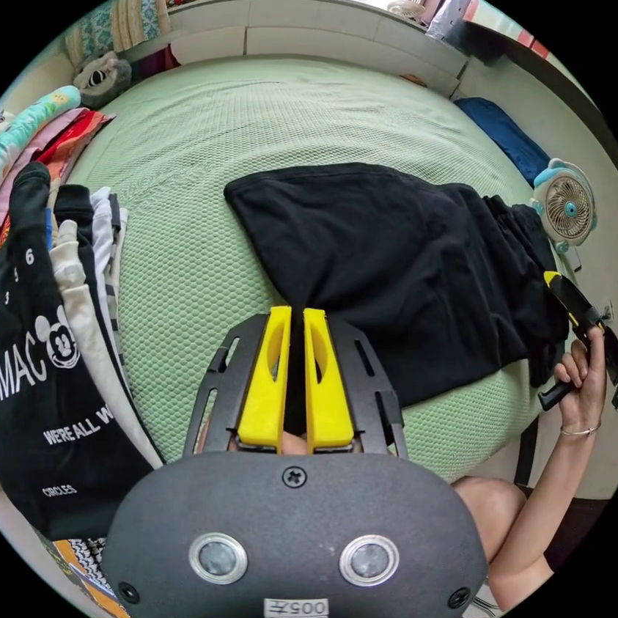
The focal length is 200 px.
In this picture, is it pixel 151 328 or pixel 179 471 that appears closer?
pixel 179 471

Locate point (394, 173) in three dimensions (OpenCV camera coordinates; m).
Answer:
(0.164, -0.261, 0.328)

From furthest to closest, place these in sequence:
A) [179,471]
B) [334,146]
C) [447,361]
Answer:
1. [334,146]
2. [447,361]
3. [179,471]

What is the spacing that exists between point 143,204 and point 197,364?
0.282 metres

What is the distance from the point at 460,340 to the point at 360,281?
0.635 feet

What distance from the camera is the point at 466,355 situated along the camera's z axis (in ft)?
0.872

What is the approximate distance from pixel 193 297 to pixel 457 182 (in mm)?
598

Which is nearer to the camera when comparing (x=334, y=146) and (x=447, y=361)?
(x=447, y=361)

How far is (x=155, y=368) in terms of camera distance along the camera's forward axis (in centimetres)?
19.7

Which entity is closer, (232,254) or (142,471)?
(142,471)

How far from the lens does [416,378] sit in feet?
0.806

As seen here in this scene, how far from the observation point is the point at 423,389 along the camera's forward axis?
0.242m

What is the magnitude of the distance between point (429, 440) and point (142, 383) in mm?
386

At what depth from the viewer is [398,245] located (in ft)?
0.903

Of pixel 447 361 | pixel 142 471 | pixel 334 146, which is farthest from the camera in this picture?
pixel 334 146

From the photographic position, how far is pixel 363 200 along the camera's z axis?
0.293 meters

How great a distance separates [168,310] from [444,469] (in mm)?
449

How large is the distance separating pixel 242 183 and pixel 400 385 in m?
0.360

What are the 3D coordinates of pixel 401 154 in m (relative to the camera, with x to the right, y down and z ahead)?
(0.207, -0.346, 0.358)

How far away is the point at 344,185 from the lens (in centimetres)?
29.7

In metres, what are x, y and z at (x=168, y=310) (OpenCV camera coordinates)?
(-0.169, 0.000, 0.214)

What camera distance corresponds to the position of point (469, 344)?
269mm

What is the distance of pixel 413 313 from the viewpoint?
0.835ft
